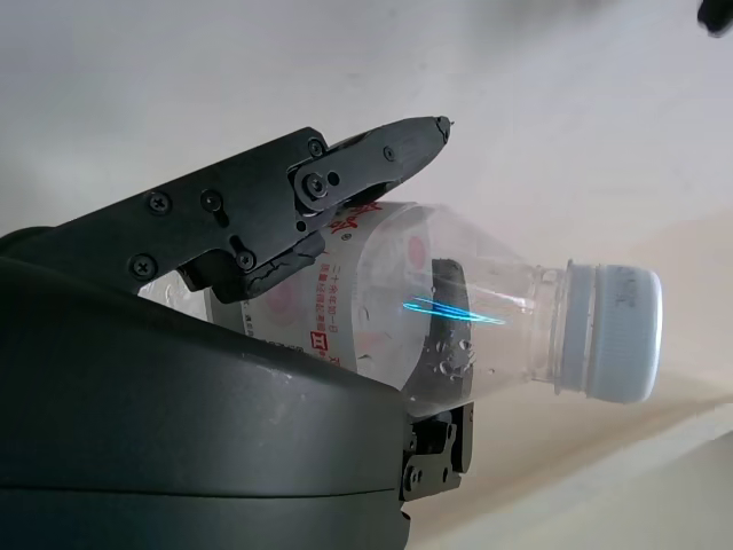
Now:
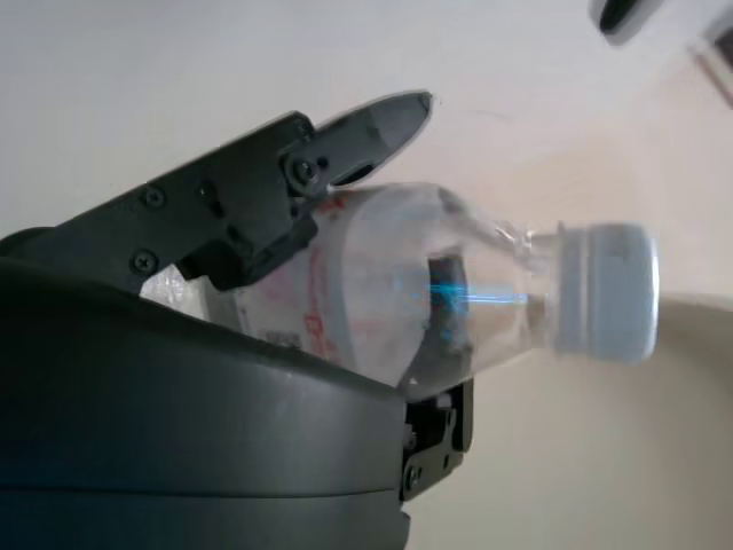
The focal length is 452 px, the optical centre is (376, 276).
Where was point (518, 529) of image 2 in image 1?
out of view
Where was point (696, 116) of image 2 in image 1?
out of view
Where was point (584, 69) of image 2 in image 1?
out of view
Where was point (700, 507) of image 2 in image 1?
out of view
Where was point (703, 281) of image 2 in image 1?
out of view
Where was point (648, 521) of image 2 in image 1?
out of view
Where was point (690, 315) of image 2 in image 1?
out of view
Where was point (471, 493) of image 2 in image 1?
out of view
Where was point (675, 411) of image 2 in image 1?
out of view
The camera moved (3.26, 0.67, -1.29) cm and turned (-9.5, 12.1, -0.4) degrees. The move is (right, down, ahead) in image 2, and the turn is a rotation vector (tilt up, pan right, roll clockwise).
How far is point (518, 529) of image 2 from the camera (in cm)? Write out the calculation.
Same point in image 1: out of view, so can't triangulate
Depth ~ 72.8 cm
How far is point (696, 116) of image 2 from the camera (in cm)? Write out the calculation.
Same point in image 1: out of view, so can't triangulate
Depth ~ 68.2 cm
